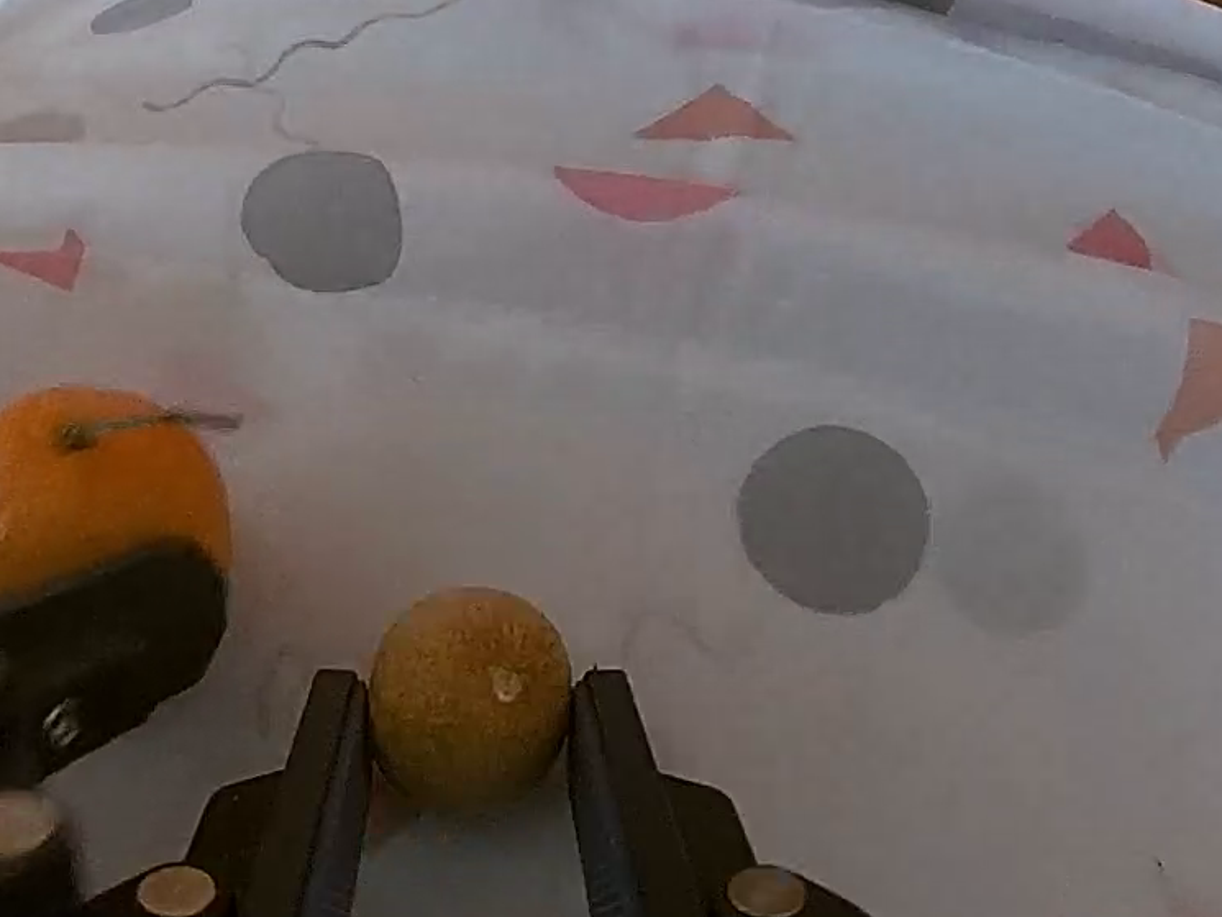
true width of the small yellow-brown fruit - 0.023 m
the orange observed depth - 0.118 m
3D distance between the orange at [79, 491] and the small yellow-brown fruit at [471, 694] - 0.054 m
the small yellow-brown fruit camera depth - 0.107 m
